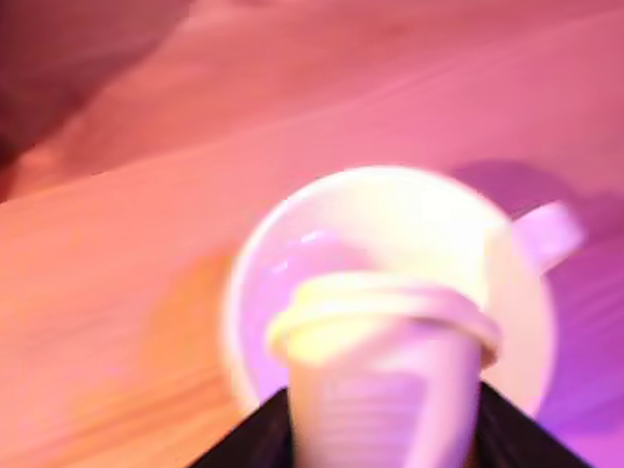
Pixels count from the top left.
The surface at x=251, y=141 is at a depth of 289 mm.
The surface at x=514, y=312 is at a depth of 199 mm.
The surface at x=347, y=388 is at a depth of 103 mm.
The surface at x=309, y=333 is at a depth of 107 mm.
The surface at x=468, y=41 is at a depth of 308 mm.
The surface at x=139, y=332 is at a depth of 266 mm.
